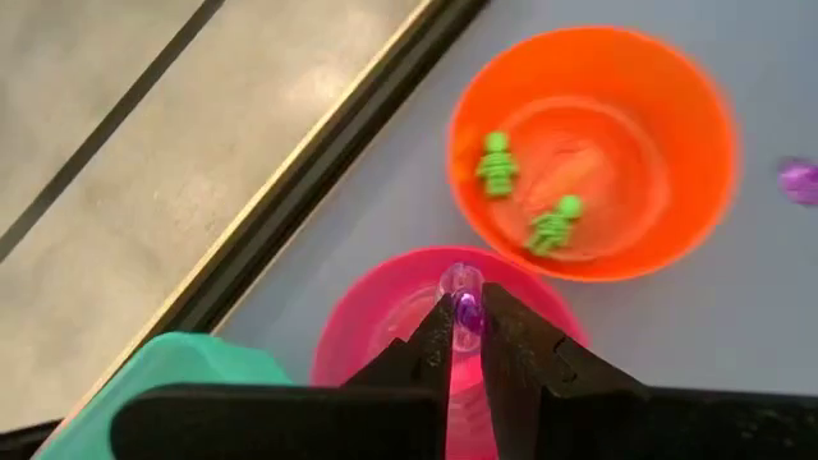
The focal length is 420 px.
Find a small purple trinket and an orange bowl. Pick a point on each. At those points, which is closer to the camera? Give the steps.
Small purple trinket: at (796, 170), depth: about 19.9 cm
Orange bowl: at (606, 107), depth: about 22.0 cm
Compare the depths: 19.9 < 22.0
Closer to the camera: small purple trinket
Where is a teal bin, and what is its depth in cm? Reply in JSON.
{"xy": [183, 358], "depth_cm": 17.6}
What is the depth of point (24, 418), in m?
1.19
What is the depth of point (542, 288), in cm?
17.2
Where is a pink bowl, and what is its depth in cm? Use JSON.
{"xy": [387, 302], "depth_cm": 20.7}
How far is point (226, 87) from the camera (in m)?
1.30
